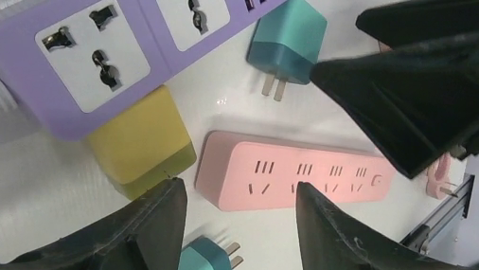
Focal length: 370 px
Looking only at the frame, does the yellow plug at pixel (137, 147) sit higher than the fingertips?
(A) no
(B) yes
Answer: B
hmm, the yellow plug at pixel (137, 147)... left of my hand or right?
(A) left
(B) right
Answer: A
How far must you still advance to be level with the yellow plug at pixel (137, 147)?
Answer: 23 millimeters
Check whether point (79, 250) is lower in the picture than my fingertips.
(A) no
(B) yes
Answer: B
